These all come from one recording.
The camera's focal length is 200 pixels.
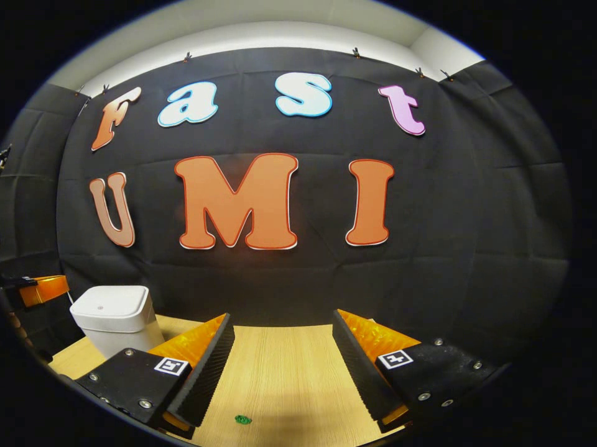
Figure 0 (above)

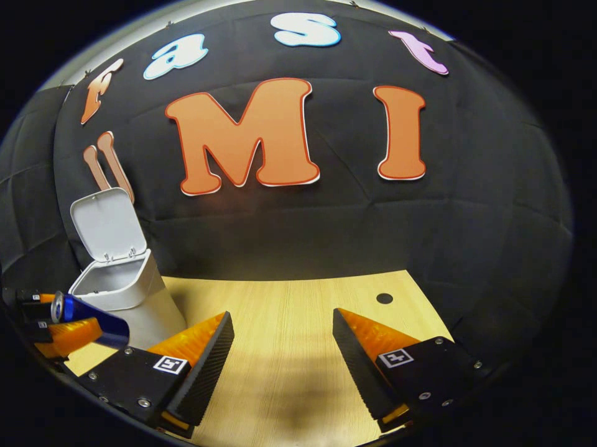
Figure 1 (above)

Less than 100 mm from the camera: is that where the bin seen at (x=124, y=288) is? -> no
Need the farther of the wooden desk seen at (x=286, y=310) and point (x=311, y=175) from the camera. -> wooden desk seen at (x=286, y=310)
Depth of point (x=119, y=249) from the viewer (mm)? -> 356
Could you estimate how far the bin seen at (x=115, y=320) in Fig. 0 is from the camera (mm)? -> 266
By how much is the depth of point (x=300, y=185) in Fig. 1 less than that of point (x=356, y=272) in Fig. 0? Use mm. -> 152
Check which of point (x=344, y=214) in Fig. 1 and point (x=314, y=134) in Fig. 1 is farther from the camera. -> point (x=344, y=214) in Fig. 1
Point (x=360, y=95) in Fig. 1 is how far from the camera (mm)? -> 382
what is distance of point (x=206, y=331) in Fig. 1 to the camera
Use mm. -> 103
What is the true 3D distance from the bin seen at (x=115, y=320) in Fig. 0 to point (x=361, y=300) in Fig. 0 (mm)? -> 762
